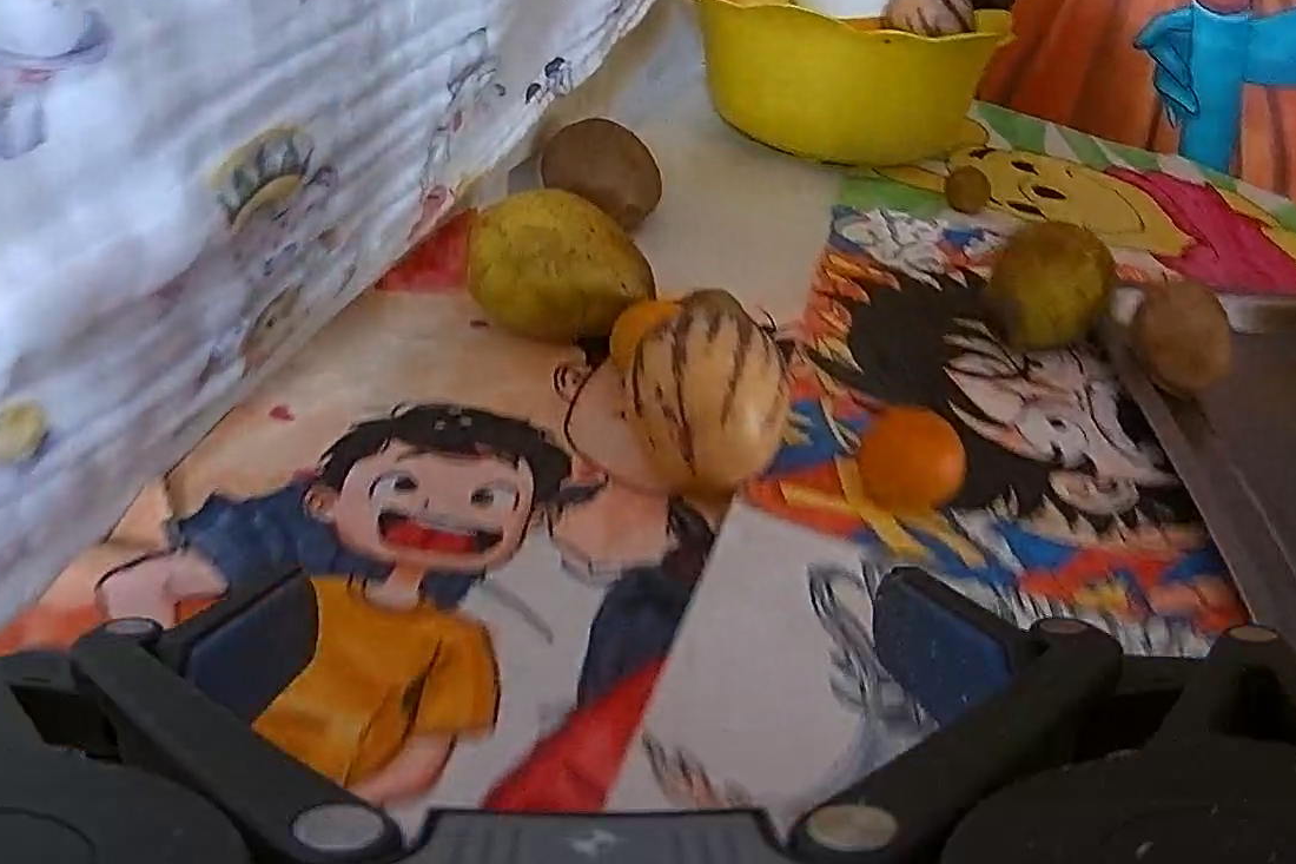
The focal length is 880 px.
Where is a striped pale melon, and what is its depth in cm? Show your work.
Pixel: (706, 391)
Endpoints: (673, 298), (739, 486)
Size in the image = sqrt((739 - 673)^2 + (486 - 298)^2) = 199 px
Real size: about 5.8 cm
Depth = focal length * real size / size in the image = 880 * 5.8 / 199 = 25.6 cm
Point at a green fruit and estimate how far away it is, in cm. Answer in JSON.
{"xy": [1055, 284], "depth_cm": 31.3}
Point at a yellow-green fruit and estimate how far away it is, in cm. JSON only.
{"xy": [551, 274], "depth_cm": 30.3}
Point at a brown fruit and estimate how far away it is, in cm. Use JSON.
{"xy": [1177, 335], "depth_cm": 29.3}
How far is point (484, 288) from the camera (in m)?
0.312
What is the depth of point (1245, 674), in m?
0.069
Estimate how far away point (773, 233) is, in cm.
41.8
